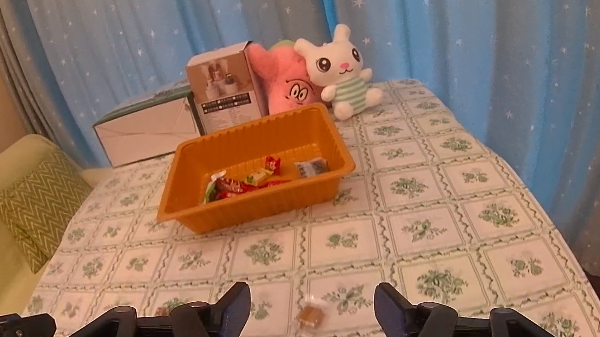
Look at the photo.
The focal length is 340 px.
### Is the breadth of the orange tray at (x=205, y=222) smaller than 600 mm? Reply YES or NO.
YES

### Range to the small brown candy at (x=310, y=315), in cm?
about 32.5 cm

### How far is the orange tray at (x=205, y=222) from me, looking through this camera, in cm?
about 45.5 cm

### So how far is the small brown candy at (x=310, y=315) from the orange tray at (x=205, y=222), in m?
about 0.214 m

